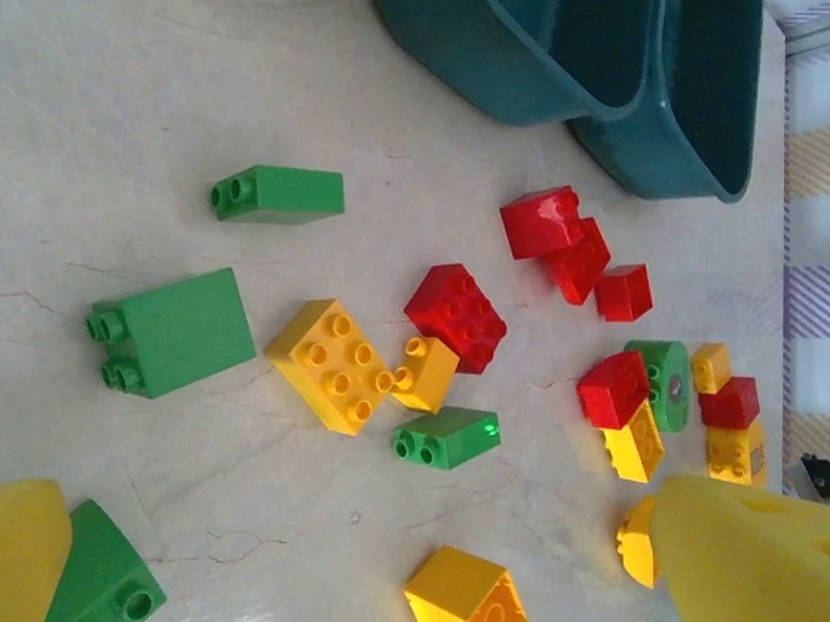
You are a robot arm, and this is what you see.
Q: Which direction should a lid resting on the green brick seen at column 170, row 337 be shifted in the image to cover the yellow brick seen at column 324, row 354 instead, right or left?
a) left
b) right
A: b) right
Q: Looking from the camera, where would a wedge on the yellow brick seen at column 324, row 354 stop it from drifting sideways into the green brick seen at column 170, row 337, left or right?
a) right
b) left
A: b) left
